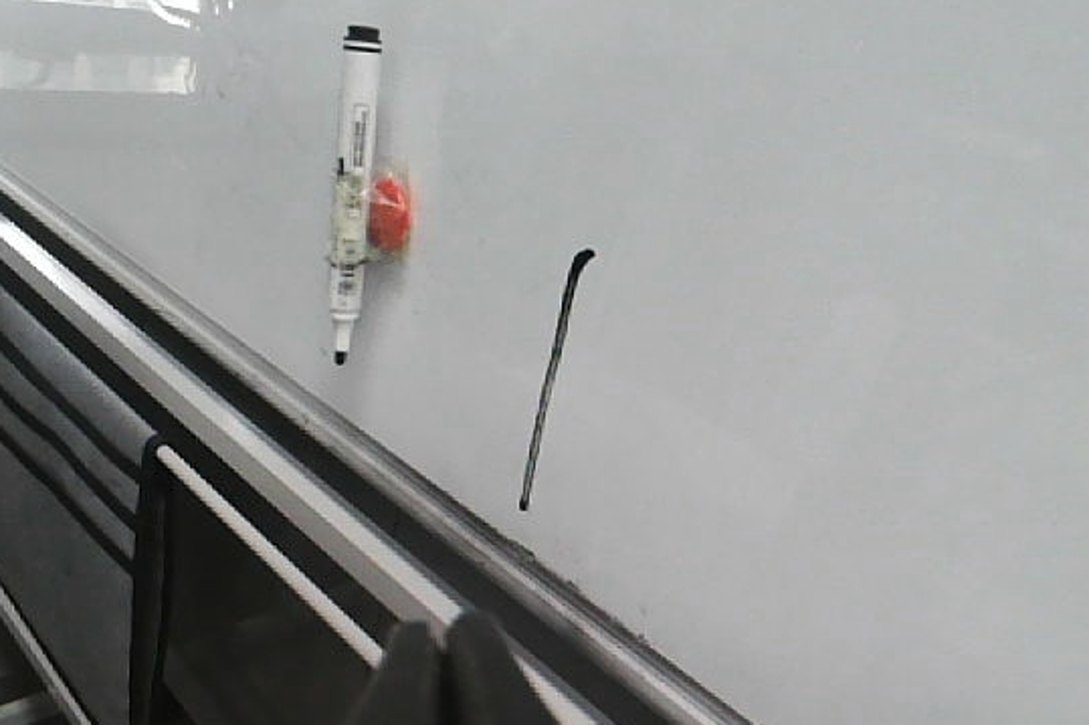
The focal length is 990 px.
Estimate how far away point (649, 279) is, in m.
0.324
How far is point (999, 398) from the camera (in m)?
0.251
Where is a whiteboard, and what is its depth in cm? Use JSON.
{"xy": [813, 475], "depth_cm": 29.2}
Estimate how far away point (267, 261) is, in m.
0.497
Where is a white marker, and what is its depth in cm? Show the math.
Pixel: (364, 49)
Opposite edges: (340, 364), (363, 28)
Span in the image = √((363 − 340)² + (364 − 28)²) = 337 px
Actual span ≈ 13.9 cm
Depth = focal length × actual span / span in the image = 990 × 13.9 / 337 = 40.8 cm
